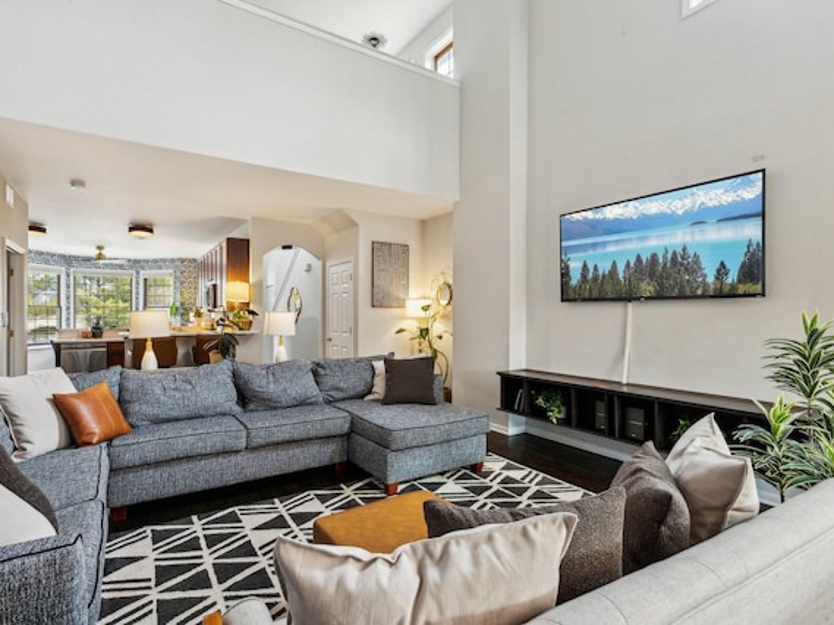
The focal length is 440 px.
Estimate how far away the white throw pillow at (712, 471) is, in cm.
111.2
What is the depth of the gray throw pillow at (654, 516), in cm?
103.2
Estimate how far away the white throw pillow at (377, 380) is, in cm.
378.5
